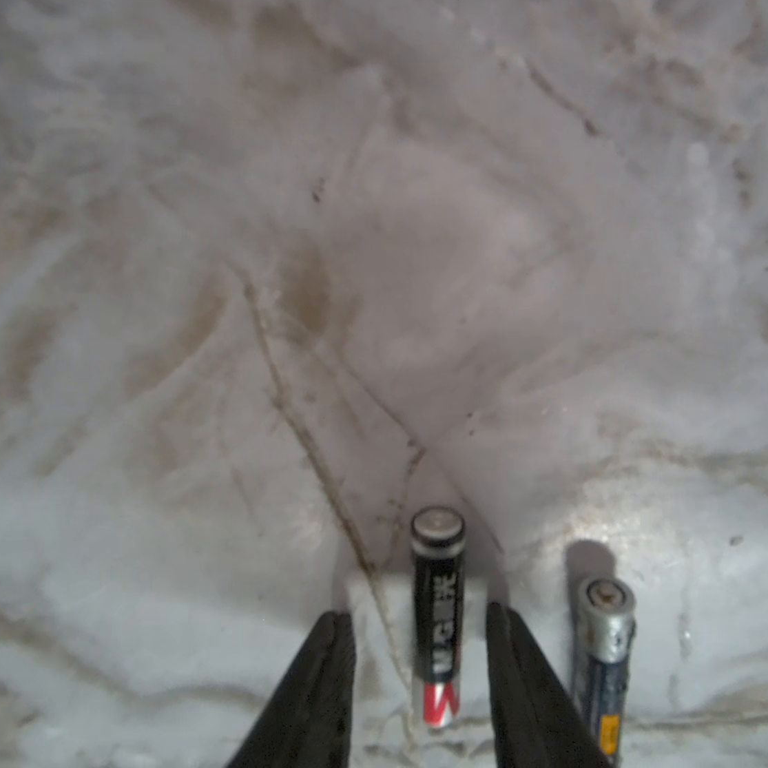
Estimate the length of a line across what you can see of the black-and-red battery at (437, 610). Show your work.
Real size ≈ 4.5 cm
Edges: (437, 505), (437, 729)
Size in the image = 729 - 505 = 224 px
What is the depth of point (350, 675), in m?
0.09
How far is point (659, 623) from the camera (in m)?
0.09
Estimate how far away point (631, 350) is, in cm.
7.7
